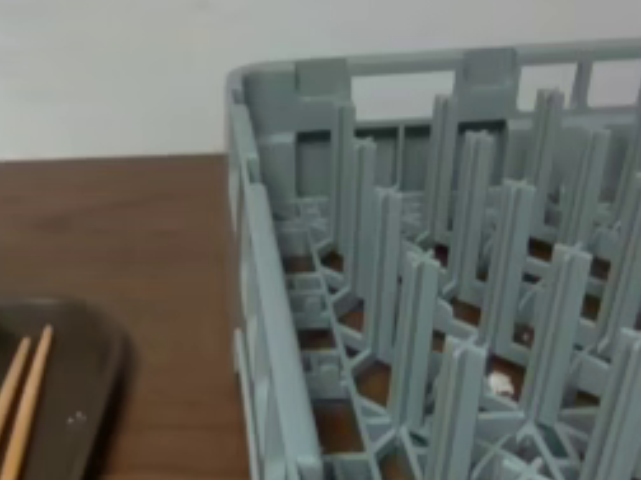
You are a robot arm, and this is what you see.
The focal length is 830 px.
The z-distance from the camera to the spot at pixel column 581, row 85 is 49.3cm.
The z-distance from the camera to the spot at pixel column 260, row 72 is 46.3cm.
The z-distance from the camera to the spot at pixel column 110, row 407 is 36.2cm.
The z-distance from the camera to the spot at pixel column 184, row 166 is 59.5cm.
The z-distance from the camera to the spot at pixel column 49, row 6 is 55.3cm.
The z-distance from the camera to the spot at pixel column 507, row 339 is 39.4cm.
